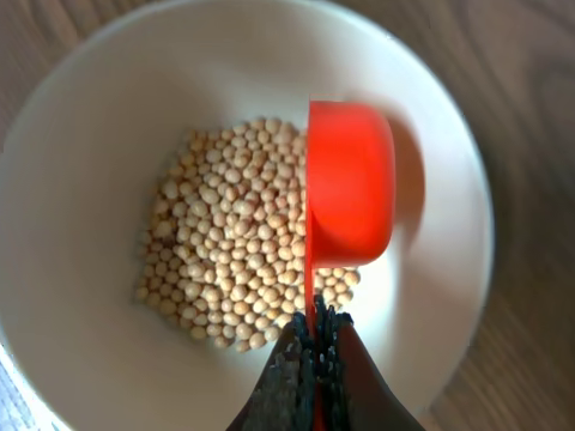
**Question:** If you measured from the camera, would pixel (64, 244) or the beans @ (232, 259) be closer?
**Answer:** Pixel (64, 244).

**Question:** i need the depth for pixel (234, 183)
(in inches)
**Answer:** ~7.4 in.

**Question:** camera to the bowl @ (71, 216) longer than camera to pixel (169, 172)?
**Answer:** Nope.

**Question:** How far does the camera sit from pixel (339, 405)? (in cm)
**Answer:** ~6.1 cm.

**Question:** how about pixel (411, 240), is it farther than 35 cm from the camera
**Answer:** Nope.

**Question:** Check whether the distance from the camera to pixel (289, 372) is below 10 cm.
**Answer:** Yep.

